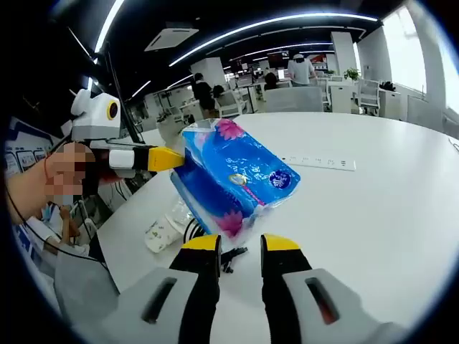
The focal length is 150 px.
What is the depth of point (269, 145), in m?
0.58
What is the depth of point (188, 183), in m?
0.17
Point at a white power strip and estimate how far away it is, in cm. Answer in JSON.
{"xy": [311, 161], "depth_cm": 42.5}
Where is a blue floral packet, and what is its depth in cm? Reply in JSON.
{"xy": [230, 179], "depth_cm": 14.1}
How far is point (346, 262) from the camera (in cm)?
16.5
